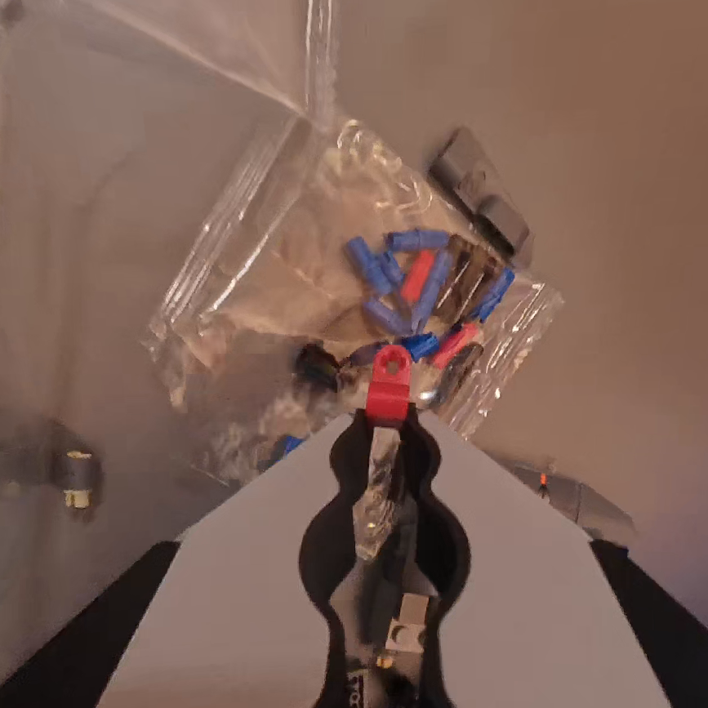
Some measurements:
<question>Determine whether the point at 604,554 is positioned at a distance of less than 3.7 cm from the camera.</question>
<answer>nope</answer>
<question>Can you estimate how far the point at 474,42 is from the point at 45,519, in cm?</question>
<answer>16.1 cm</answer>
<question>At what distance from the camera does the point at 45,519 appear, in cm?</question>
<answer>15.3 cm</answer>
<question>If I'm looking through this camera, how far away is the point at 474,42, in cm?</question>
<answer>18.8 cm</answer>
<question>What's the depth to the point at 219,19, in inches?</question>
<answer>6.7 in</answer>
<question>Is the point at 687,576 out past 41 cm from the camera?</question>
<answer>nope</answer>
